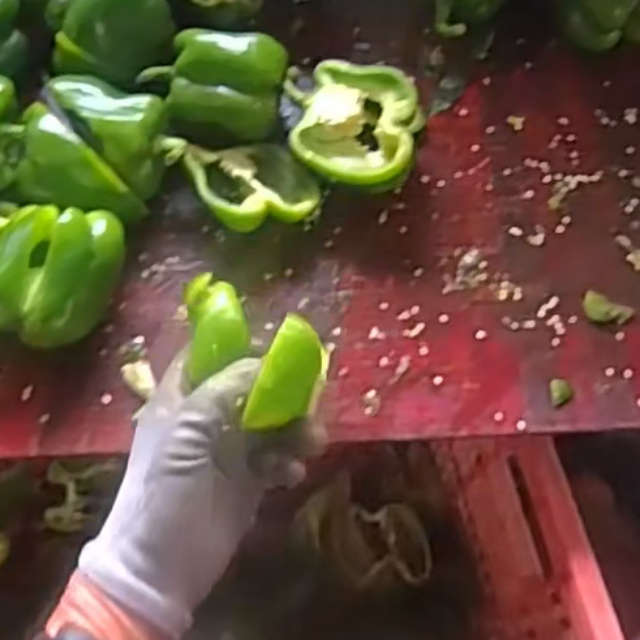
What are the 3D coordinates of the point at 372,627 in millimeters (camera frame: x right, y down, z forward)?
(40, 240, 708)

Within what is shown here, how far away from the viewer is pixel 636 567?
648 mm

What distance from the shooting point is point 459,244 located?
0.58 meters

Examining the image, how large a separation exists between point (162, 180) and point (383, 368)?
19.7 centimetres

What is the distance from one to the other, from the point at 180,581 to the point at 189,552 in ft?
0.04

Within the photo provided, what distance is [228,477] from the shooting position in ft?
1.42

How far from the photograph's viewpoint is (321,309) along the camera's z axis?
0.55 metres

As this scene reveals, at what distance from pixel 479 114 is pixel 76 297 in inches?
13.16

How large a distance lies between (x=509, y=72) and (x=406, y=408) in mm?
294

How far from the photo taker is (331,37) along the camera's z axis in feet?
2.16

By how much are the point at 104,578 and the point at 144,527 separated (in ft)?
0.08

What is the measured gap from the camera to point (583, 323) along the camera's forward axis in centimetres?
56.3

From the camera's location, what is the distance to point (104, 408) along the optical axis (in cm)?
50.6

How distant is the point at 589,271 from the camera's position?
581 millimetres

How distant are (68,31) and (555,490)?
1.467 feet

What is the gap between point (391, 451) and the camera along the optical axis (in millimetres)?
817

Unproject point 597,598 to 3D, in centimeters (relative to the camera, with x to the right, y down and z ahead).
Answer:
(17.4, 17.2, 56.2)

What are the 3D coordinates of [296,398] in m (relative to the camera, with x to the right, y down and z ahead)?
(-0.012, 0.035, 0.408)
